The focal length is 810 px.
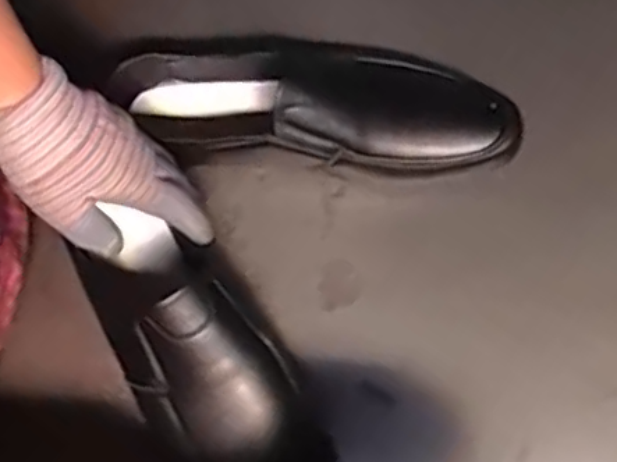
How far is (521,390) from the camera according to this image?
1.881 ft

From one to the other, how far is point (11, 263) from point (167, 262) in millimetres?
111

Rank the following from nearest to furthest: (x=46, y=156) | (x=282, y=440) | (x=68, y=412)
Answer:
(x=46, y=156) < (x=282, y=440) < (x=68, y=412)

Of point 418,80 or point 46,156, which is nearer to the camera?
point 46,156

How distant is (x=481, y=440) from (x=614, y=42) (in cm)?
51.6

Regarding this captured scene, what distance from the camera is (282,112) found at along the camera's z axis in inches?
21.03

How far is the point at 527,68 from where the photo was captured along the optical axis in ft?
3.007

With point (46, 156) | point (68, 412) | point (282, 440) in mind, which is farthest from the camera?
point (68, 412)

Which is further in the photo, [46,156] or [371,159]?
[371,159]

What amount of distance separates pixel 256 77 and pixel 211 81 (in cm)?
3.7

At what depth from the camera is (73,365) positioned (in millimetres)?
575

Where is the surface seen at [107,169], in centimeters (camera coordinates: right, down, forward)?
(-11.3, -3.5, 45.5)

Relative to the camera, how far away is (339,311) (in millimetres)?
583

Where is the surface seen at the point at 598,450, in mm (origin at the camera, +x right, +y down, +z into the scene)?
(196, 149, 559)

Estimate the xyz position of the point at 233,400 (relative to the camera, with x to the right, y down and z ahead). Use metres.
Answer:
(-0.047, 0.107, 0.511)

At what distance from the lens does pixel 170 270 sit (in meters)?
0.584

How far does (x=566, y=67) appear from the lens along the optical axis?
3.008 feet

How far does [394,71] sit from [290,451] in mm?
270

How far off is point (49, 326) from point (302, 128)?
23.8 centimetres

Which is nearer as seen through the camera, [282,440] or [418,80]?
[282,440]

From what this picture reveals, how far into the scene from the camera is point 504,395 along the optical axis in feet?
1.875

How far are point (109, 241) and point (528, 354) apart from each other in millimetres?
302

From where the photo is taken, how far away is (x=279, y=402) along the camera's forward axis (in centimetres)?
51.8
